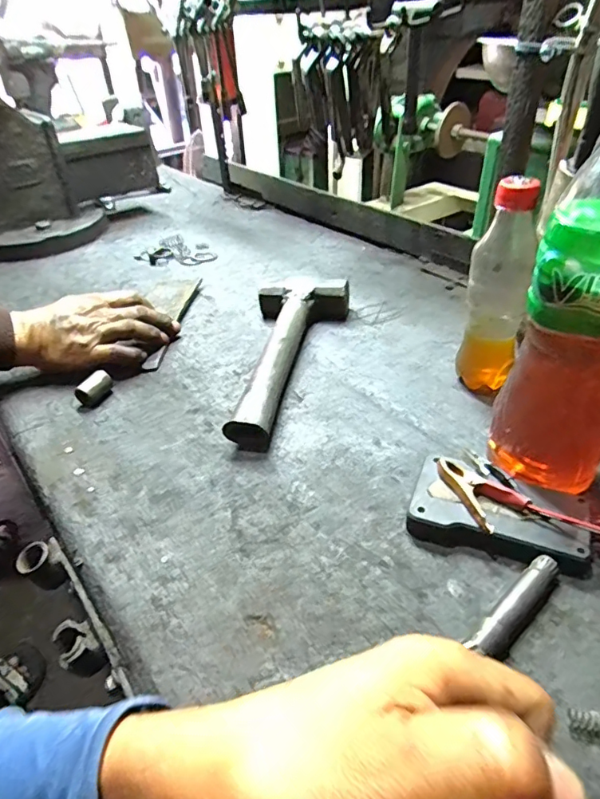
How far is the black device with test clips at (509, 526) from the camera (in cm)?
35.8
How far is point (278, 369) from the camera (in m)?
0.510
